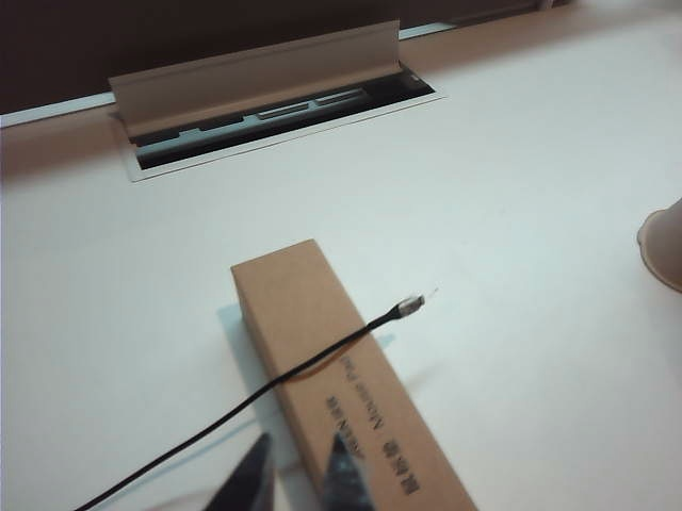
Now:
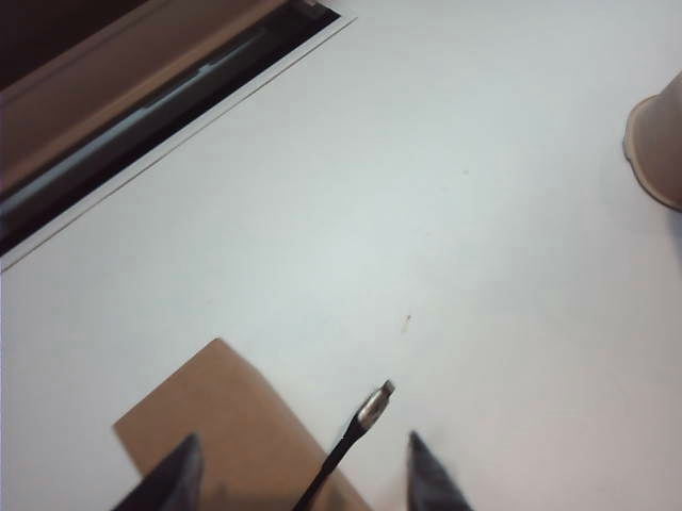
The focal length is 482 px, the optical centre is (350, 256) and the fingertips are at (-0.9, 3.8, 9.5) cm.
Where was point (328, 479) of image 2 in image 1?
[368, 334]
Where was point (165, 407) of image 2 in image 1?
[270, 265]
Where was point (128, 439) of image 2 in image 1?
[238, 276]
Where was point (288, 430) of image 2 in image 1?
[347, 302]
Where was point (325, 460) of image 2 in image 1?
[368, 323]
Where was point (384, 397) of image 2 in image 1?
[417, 303]
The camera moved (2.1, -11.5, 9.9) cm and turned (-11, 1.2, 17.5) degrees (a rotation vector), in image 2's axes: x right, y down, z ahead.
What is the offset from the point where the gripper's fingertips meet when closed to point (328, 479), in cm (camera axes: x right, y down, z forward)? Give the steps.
Match in image 1: (368, 334)
Lens distortion: small
Corrected for the turn = (368, 334) rotated by (11, -1.2, -17.5) degrees = (366, 235)
Parallax in y = 235 − 479 = -244 px
Pixels from centre = 235 − 256 = -21 px
Depth = (focal length × move down − pixels from centre × move ahead) / parallax = (482 × (-11.5) − (-21) × 9.9) / (-244) = (-5543 − (-207.9)) / (-244) = -5335.1 / (-244) = 21.9 cm
Right of the camera = (x − centre x) × depth / focal length = (328 − 350) × 21.9 / 482 = -1.0 cm
Down from the camera = (y − centre y) × depth / focal length = (479 − 256) × 21.9 / 482 = 10.1 cm
Offset = (right, down, depth) − fingertips = (-1.0, 10.1, 21.9) − (-0.9, 3.8, 9.5) = (-0.1, 6.3, 12.4) cm
Between the fingers? no
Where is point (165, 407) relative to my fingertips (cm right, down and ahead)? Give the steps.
Match in image 1: (270, 265)
Lens distortion: small
Corrected for the turn = (270, 265) rotated by (11, -1.2, -17.5) degrees = (251, 199)
Parallax in y = 199 − 407 = -208 px
Pixels from centre = 199 − 256 = -57 px
Depth = (focal length × move down − pixels from centre × move ahead) / parallax = (482 × (-11.5) − (-57) × 9.9) / (-208) = (-5543 − (-564.3)) / (-208) = -4978.7 / (-208) = 23.9 cm
Right of the camera = (x − centre x) × depth / focal length = (165 − 350) × 23.9 / 482 = -9.2 cm
Down from the camera = (y − centre y) × depth / focal length = (407 − 256) × 23.9 / 482 = 7.5 cm
Offset = (right, down, depth) − fingertips = (-9.2, 7.5, 23.9) − (-0.9, 3.8, 9.5) = (-8.3, 3.7, 14.4) cm
Between the fingers? no
